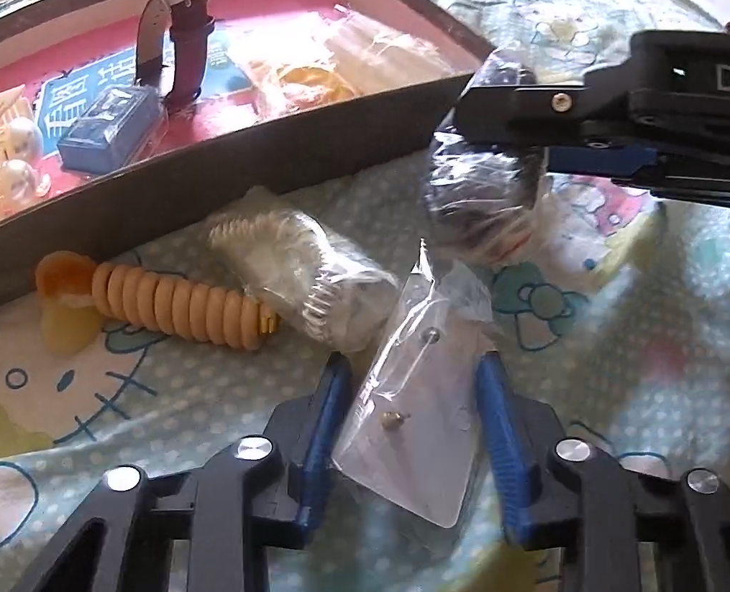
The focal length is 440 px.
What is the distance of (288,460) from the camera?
8.2 cm

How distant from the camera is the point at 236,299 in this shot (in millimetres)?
128

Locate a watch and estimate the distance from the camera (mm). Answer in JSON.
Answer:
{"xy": [175, 40], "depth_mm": 130}

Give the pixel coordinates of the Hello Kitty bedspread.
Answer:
(17, 414)

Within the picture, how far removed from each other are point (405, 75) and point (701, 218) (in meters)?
0.170

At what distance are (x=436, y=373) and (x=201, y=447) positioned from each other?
6.7cm

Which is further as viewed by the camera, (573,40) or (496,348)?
(573,40)

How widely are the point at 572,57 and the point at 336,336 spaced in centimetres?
27.4

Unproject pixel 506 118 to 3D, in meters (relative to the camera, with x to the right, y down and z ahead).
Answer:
(0.040, -0.051, 0.115)

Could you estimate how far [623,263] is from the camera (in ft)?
0.511

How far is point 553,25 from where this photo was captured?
0.276 m

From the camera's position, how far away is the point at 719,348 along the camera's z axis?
0.430 feet

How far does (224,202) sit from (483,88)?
0.097 metres

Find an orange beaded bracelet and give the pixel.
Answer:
(175, 299)

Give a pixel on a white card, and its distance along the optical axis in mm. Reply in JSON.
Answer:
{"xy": [413, 428], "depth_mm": 104}

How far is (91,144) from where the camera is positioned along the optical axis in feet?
0.452

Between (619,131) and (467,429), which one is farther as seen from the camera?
(467,429)

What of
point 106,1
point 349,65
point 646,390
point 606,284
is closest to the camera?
point 646,390

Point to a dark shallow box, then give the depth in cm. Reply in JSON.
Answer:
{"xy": [240, 187], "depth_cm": 14.9}

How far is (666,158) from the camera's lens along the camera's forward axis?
12.4cm

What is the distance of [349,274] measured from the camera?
11.7cm

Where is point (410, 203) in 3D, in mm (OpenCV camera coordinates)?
(17, -35, 167)
